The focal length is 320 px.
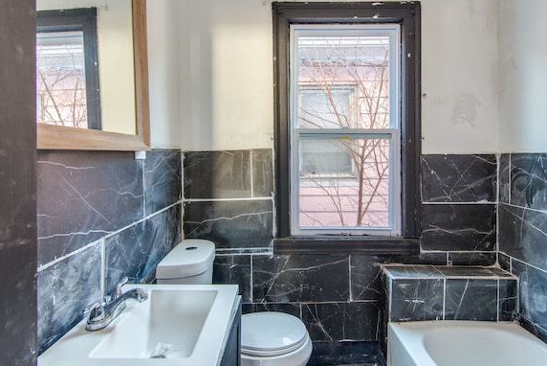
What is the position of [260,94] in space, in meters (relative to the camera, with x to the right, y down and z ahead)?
(-0.08, -0.52, 1.85)

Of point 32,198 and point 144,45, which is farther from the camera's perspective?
point 144,45

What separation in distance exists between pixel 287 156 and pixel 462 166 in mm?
1025

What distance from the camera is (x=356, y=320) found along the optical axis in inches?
73.8

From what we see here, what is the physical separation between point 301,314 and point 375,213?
29.8 inches

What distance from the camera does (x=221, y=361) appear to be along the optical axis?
83 cm

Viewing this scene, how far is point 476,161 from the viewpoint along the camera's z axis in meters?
1.82

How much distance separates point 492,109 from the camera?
182cm

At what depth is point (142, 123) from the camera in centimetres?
133

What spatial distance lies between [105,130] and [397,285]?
1546 millimetres

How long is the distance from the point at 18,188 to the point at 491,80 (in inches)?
87.1

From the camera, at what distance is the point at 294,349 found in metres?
1.42

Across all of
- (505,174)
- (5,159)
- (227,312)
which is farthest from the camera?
(505,174)

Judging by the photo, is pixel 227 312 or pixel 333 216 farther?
pixel 333 216

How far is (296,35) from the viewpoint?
190 cm

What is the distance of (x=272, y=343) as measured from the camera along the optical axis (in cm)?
142

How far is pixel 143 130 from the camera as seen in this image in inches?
52.6

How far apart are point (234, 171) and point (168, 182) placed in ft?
1.26

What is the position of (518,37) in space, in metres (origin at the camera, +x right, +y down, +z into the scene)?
(1.31, -0.77, 1.65)

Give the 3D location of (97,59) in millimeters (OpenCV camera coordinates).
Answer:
(-563, -393, 1010)

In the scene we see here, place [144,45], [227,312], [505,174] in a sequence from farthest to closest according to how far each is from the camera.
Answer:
[505,174] → [144,45] → [227,312]

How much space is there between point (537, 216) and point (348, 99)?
45.2 inches

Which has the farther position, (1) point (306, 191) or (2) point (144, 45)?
(1) point (306, 191)
